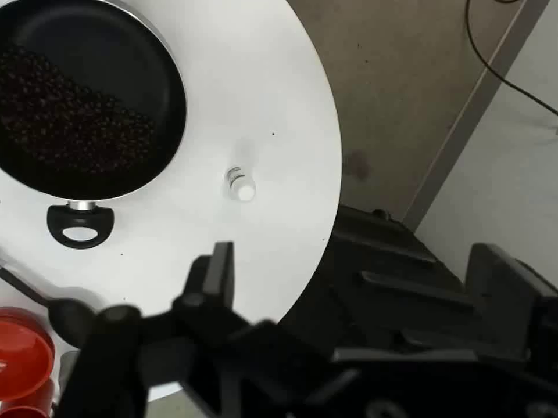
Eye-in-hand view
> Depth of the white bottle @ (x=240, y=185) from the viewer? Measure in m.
0.625 m
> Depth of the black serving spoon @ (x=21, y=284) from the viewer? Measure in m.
0.654 m
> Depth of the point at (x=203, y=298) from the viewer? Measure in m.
0.114 m
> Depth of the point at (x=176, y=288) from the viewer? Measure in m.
0.750 m
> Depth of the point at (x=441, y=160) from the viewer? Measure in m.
1.810 m
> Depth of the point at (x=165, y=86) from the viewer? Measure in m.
0.577 m
